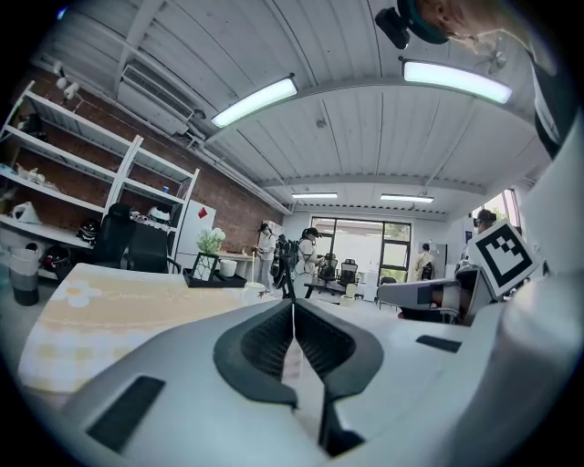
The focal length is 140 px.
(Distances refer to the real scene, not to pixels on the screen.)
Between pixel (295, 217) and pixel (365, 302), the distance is 3.69 meters.
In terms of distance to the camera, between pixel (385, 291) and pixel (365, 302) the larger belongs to pixel (365, 302).
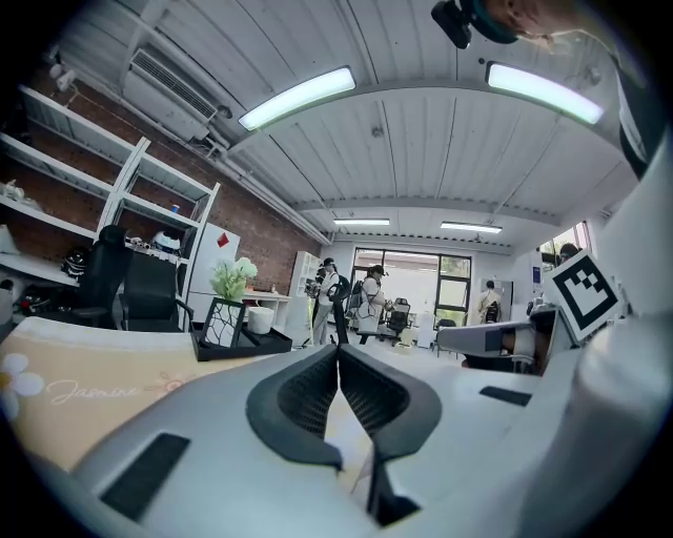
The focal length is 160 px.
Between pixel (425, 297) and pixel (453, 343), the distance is 4.57 meters.
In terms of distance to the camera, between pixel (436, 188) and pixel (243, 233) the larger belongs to pixel (243, 233).
